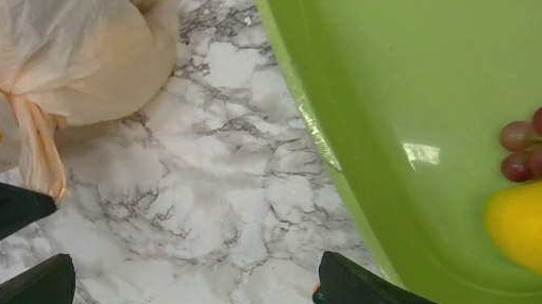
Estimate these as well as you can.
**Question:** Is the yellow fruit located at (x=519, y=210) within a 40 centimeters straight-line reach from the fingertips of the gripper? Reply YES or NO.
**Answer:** YES

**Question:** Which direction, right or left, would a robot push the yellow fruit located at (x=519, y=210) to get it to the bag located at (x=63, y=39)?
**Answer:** left

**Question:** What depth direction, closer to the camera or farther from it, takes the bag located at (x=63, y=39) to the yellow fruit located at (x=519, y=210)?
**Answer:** closer

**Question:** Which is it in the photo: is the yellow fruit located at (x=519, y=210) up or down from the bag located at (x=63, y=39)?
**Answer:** down

